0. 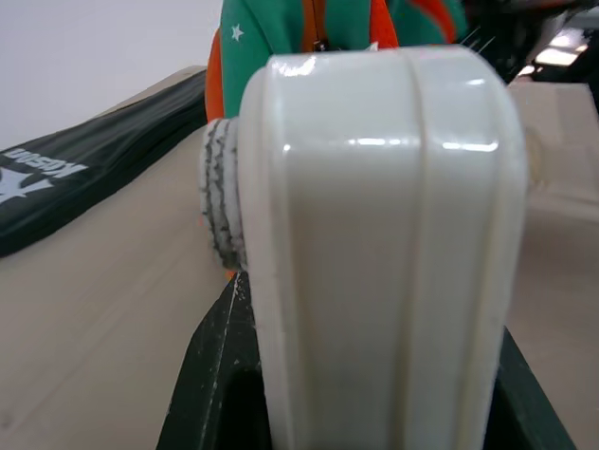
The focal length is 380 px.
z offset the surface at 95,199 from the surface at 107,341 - 15.8 centimeters.
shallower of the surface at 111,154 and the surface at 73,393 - The surface at 73,393.
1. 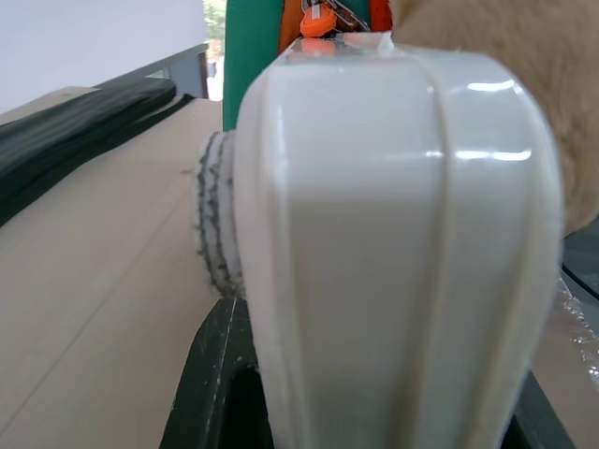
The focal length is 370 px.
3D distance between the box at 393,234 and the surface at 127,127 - 58.5 centimeters.
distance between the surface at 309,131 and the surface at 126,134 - 56.7 centimeters.
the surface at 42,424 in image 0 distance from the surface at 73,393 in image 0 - 2.3 centimeters.
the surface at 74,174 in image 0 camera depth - 43.5 centimeters.
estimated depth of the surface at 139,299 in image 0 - 31.2 centimeters.
